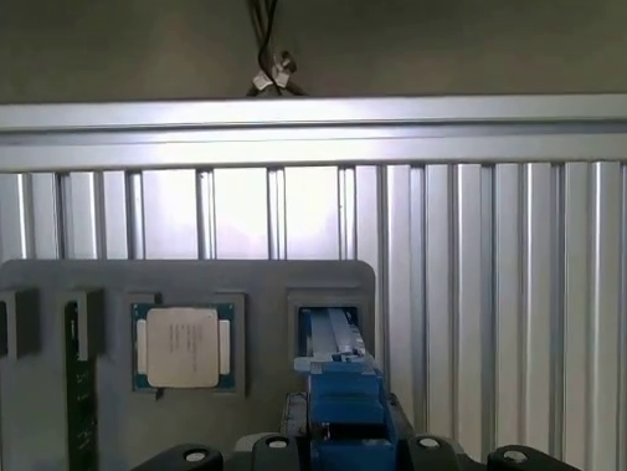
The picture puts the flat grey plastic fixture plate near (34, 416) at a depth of 0.260 meters.
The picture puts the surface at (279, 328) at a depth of 0.267 meters.
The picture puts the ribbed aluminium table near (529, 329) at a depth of 0.278 meters.
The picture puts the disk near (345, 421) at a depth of 0.119 meters.
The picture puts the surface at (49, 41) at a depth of 1.072 meters.
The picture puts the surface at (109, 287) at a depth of 0.261 meters.
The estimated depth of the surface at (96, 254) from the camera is 0.268 meters.
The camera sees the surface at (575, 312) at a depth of 0.279 meters.
